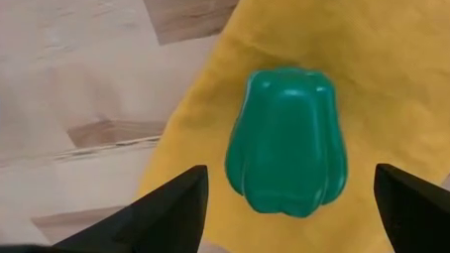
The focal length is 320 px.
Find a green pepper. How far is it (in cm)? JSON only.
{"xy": [286, 154], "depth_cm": 11.1}
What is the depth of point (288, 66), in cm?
12.7
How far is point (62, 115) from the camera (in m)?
0.16
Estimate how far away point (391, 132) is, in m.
0.14
